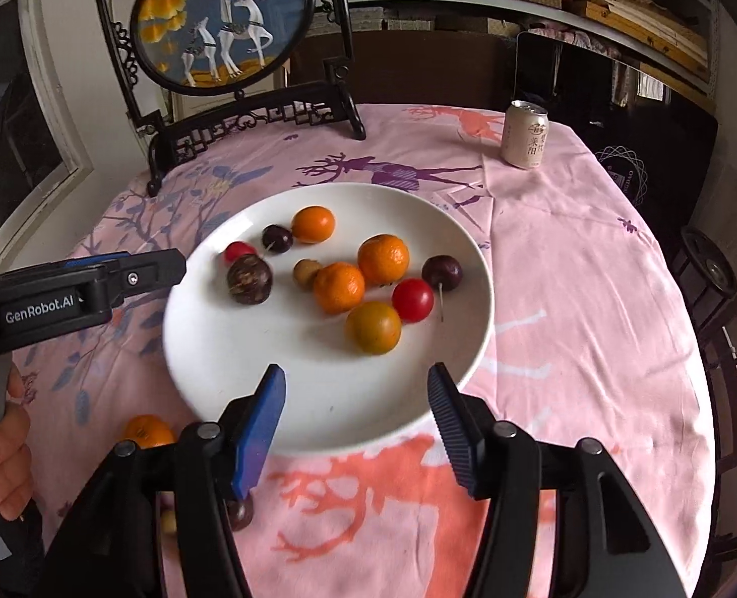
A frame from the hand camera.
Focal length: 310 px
Estimate depth: the yellow-orange fruit @ [373, 327]. Measure in mm. Roughly is fine.
=> 193
The drink can @ [526, 134] is how far from the camera in mm? Roughly is fine.
=> 331
Given the dark brown passion fruit @ [248, 280] and the white plate @ [323, 406], return the one closer to the camera.
=> white plate
Any idea how far the drink can @ [526, 134] is from the white plate @ [323, 406] in mm? Roughly is fine.
=> 399
In this picture, how far from the camera is the surface at [152, 366] in mm? Roughly is fine.
=> 220
For my depth test, please say which of the surface at [201, 354] and the surface at [155, 91] is the farther object.
=> surface at [155, 91]
Relative to the camera, is the surface at [418, 128] farther off than the surface at [596, 131]?
=> no
